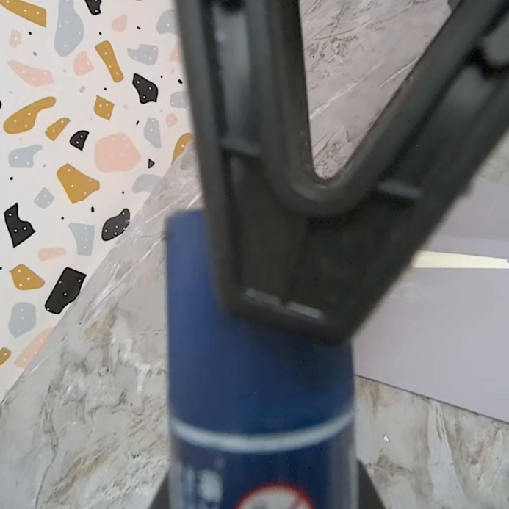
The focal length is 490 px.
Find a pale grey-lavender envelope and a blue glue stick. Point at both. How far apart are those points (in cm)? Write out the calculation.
Pale grey-lavender envelope: at (479, 336), depth ≈ 30.6 cm
Blue glue stick: at (259, 418), depth ≈ 5.7 cm
Difference in the image plane ≈ 13.8 cm
Depth difference = 30.6 - 5.7 = 24.9 cm
Distance = √(difference in the image plane² + depth difference²) = √(13.8² + 24.9²) = 28.5 cm
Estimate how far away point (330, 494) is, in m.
0.059
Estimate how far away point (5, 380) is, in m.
0.592
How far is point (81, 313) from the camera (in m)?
0.577
